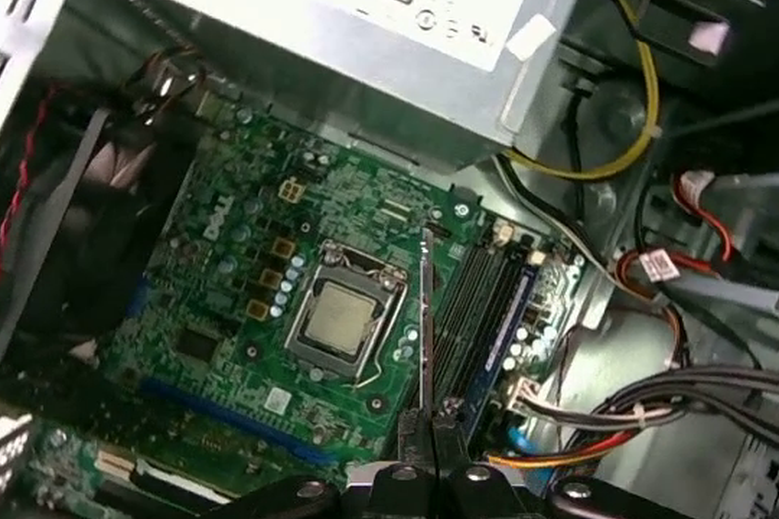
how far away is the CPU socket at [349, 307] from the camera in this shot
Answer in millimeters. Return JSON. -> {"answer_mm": 315}
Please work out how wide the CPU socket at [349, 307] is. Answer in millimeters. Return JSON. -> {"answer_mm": 50}
